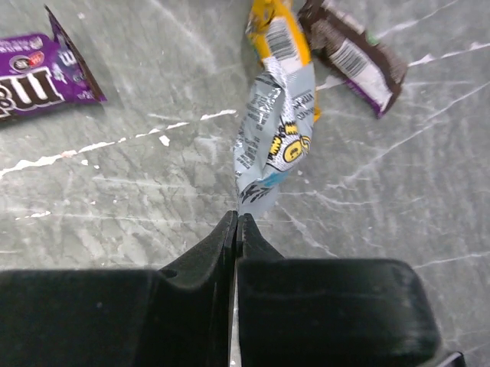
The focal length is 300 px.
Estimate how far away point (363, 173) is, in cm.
29.8
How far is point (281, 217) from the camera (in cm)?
27.2
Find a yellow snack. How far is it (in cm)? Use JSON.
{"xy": [268, 13], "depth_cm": 22.8}
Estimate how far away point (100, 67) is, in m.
0.22
